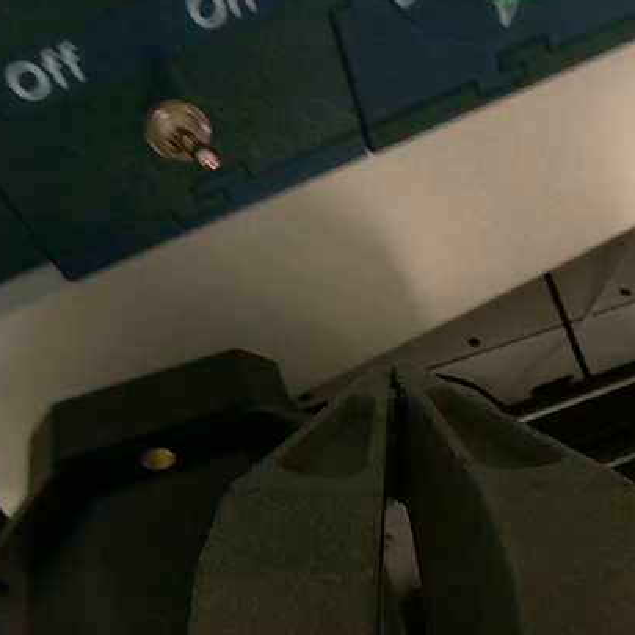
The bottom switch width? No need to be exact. 2 cm or so.
